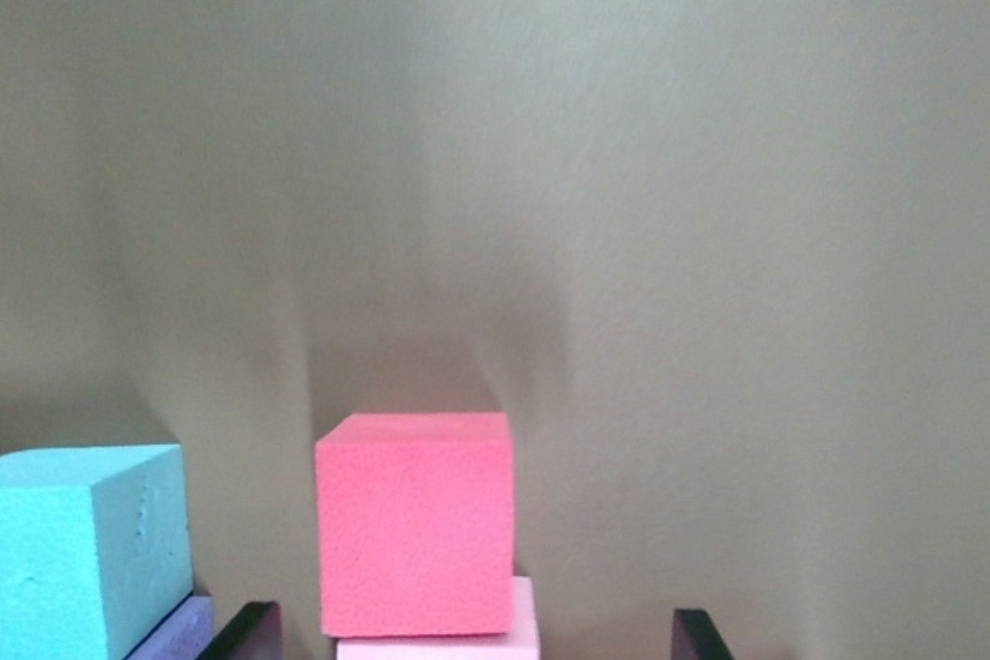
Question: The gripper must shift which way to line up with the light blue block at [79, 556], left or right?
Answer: left

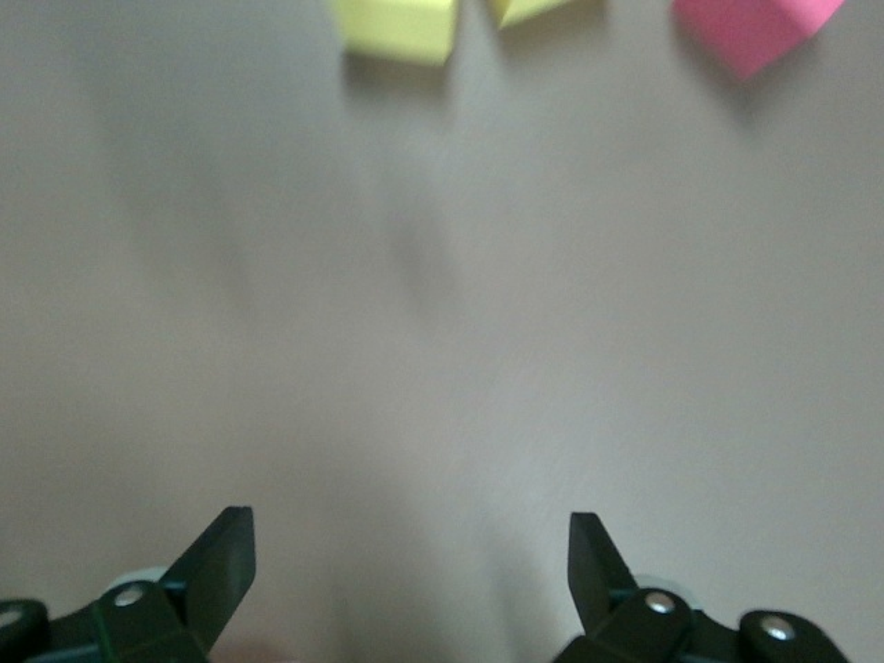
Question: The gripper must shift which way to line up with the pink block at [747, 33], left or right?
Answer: right

